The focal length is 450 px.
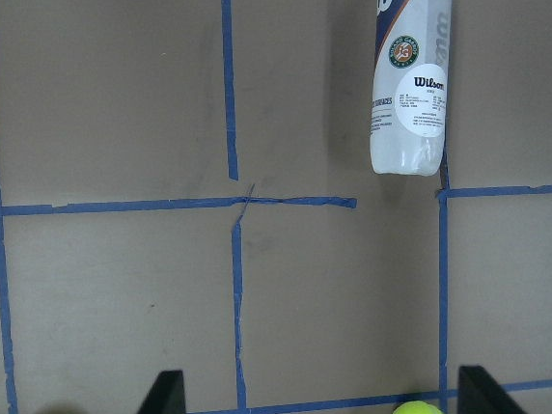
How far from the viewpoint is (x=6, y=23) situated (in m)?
0.457

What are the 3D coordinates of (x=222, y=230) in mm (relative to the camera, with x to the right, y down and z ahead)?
(-58, 25, 490)

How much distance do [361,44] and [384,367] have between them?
36.7cm

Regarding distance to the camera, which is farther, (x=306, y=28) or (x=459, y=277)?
(x=459, y=277)

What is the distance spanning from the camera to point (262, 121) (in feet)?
1.601

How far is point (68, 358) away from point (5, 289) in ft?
0.319

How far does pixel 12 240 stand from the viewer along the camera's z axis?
0.469 m

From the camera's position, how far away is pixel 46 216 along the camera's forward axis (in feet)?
1.546

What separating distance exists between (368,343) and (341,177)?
19.4 cm

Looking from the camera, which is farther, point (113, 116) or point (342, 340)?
point (342, 340)

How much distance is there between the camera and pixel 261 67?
48.5 centimetres

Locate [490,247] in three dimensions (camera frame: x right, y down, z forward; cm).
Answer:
(25.3, 4.8, 52.2)

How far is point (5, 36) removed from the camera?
45.8 cm

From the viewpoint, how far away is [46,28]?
46.1cm

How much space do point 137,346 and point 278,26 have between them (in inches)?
14.91

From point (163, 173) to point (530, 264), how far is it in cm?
43.9

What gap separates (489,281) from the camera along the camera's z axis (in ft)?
1.718

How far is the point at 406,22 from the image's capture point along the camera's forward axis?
431mm

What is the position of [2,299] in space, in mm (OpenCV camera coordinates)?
(-287, 97, 471)

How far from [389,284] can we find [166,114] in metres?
0.311

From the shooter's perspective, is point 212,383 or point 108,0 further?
point 212,383
